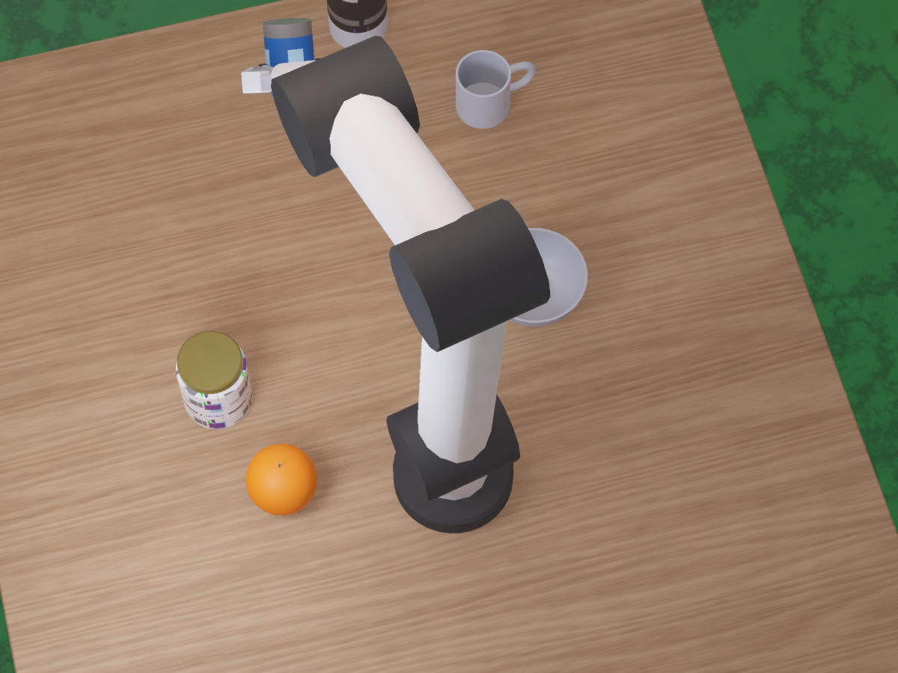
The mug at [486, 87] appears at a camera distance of 2.94 m.
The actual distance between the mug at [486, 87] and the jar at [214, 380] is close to 0.57 m.
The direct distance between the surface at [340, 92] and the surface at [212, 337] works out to 0.49 m.
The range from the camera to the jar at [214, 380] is 2.65 m.
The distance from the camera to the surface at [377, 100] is 2.28 m.
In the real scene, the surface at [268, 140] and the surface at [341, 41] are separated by 0.17 m, point to point.
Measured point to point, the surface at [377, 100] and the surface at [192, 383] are 0.51 m apart.
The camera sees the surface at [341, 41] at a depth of 2.96 m.
